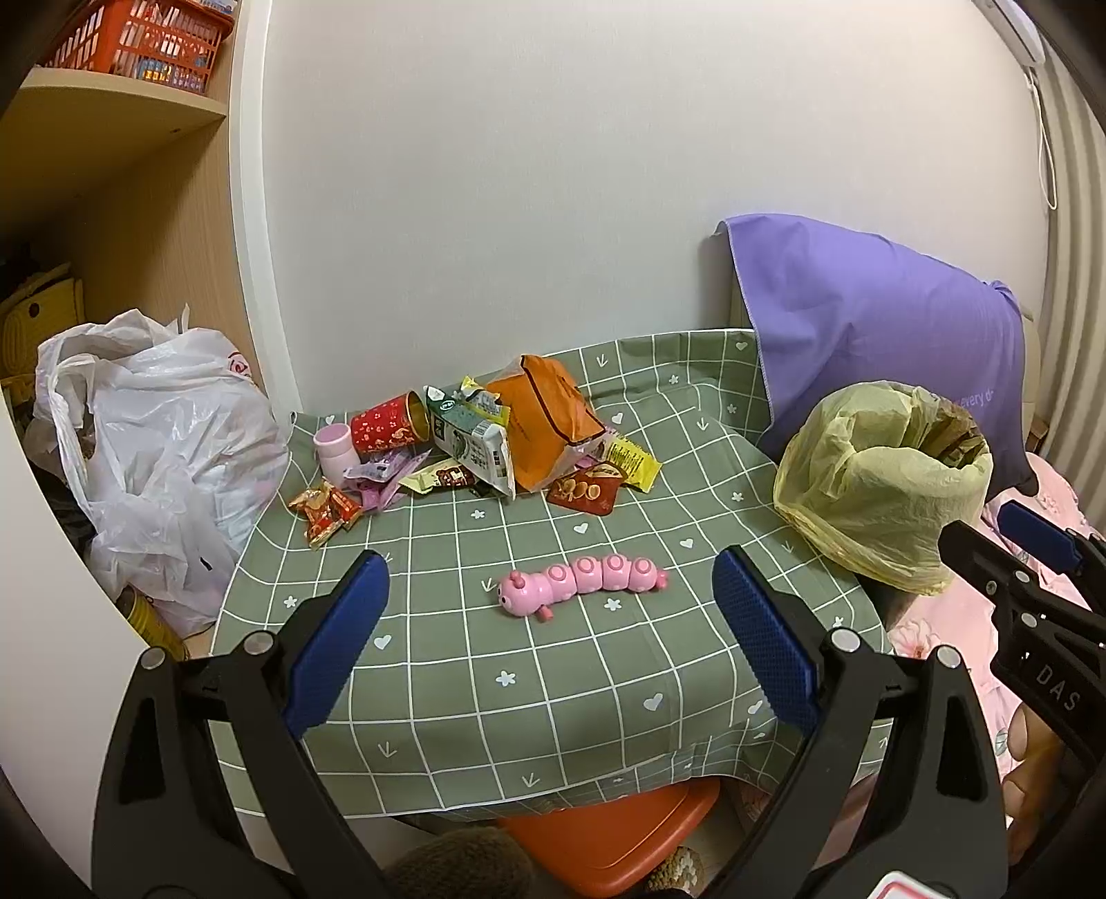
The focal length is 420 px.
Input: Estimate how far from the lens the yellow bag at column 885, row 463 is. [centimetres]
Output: It's roughly 27.9 centimetres from the lens.
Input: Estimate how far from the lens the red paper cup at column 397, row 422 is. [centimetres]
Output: It's roughly 45.9 centimetres from the lens.
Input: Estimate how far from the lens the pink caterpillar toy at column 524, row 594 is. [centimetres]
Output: It's roughly 31.1 centimetres from the lens.
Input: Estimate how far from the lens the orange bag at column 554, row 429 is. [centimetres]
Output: It's roughly 43.4 centimetres from the lens.
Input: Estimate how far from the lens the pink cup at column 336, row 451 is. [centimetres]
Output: It's roughly 45.5 centimetres from the lens.
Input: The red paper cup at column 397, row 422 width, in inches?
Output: That'd be about 2.1 inches.
